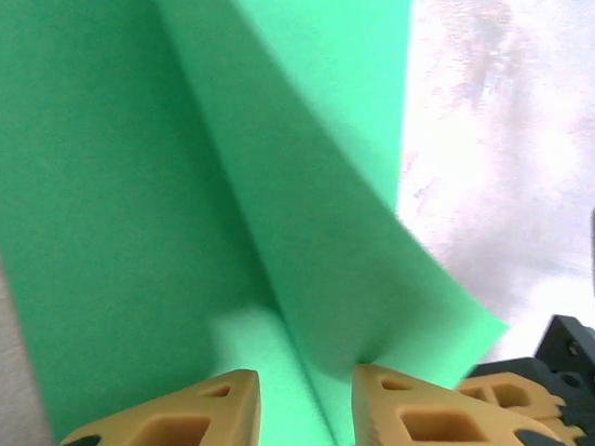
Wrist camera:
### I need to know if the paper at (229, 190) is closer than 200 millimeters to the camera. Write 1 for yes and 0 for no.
1

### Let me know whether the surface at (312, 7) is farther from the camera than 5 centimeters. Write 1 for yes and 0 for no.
1

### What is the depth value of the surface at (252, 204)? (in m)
0.092 meters.

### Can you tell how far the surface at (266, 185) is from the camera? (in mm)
90 millimeters.

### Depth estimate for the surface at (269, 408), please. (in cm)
11.6 centimeters.

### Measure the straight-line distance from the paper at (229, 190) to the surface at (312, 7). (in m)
0.044 meters.

